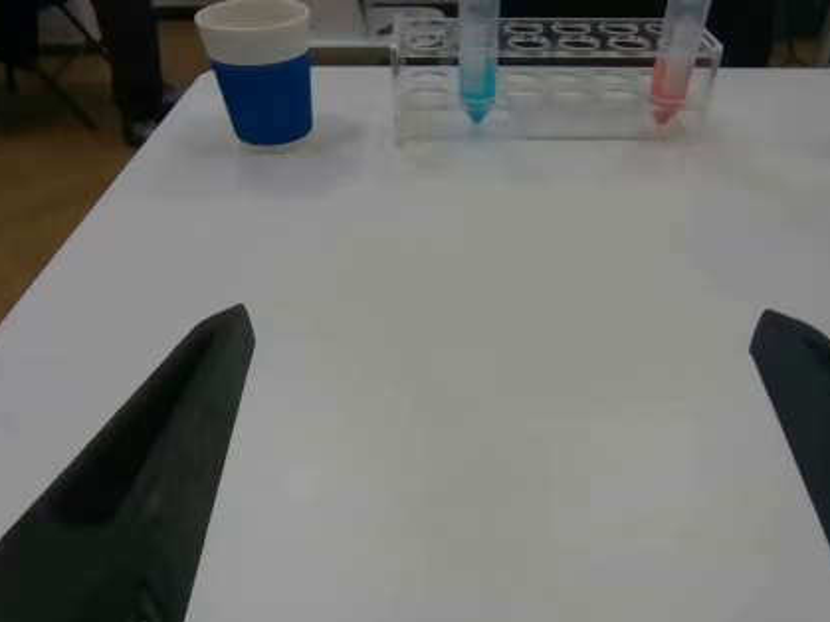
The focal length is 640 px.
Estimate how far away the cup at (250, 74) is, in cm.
44.0
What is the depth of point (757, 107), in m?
0.547
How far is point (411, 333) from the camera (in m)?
0.331
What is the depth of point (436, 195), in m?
0.436
